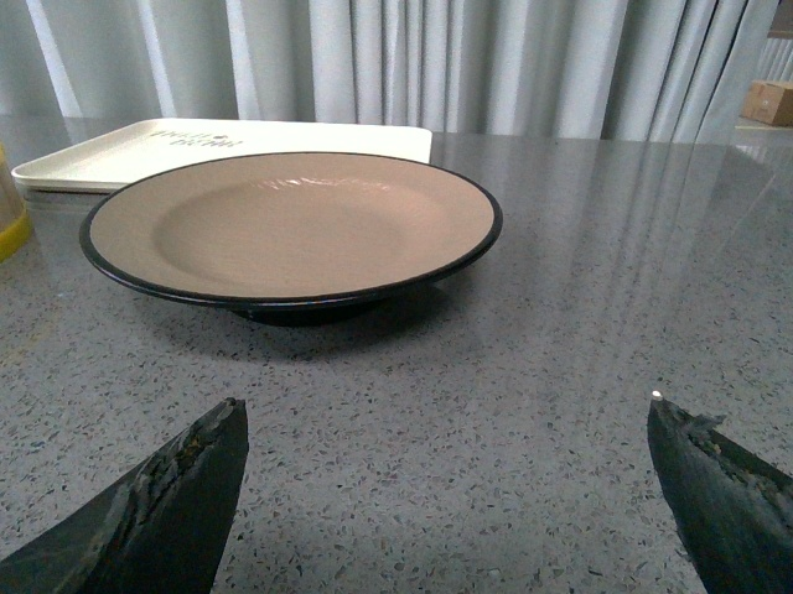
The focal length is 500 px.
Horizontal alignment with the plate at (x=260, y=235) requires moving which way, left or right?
The answer is left.
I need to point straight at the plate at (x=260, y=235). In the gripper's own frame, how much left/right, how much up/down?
It's 9.5 centimeters to the left and 4.9 centimeters down in the gripper's frame.
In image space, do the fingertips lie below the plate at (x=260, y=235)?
Yes.
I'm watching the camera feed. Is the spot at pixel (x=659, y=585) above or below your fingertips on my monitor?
The spot at pixel (x=659, y=585) appears below the fingertips in the camera image.
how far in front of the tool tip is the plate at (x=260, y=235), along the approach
21.4 centimeters ahead.
